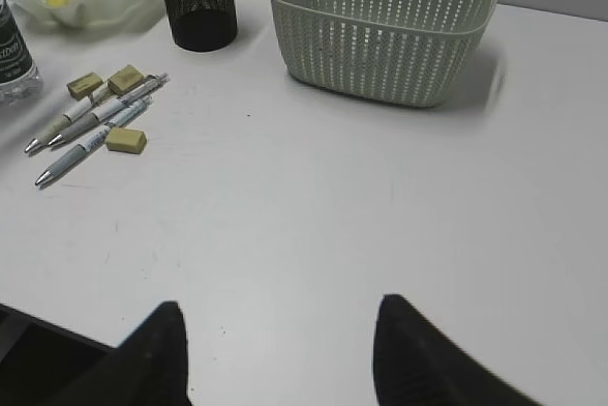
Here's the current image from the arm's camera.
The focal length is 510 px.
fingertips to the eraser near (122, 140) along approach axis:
38.1 centimetres.
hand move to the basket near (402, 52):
11.6 centimetres to the right, 2.9 centimetres up, 37.9 centimetres forward.
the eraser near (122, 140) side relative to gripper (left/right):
Left.
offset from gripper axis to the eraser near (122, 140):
14.5 centimetres to the left, 5.0 centimetres down.
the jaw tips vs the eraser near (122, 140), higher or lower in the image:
Lower.
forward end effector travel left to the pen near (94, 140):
39.1 centimetres.
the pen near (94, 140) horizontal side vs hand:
Left.
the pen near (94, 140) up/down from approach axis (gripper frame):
5.2 centimetres down.
